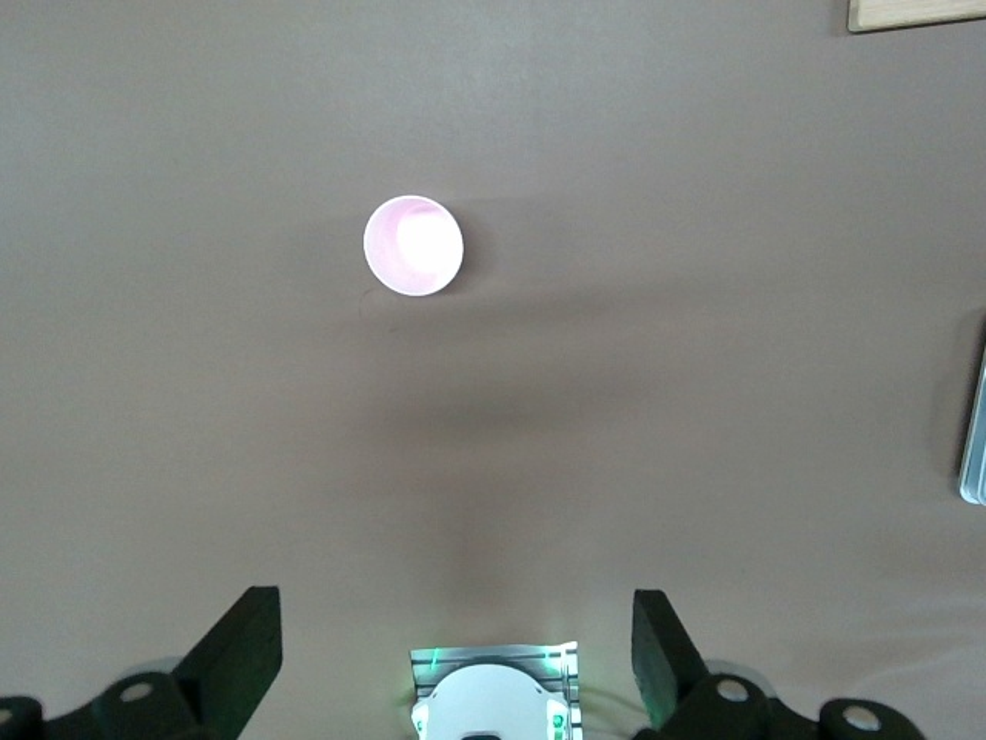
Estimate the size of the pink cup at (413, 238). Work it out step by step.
Physical size ≈ 8.2 cm
Edge pixels: (413, 196), (413, 295)
Size in pixels = 295 − 196 = 99 px
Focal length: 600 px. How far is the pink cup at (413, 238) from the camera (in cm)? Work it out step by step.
Distance from the camera = focal length × physical size ÷ size in pixels = 600 × 8.2 ÷ 99 = 49.7 cm
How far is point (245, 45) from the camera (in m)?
0.479
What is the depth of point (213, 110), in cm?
49.6
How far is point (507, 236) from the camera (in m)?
0.528
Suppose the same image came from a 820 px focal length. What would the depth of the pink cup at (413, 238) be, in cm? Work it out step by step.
Distance from the camera = focal length × physical size ÷ size in pixels = 820 × 8.2 ÷ 99 = 67.9 cm
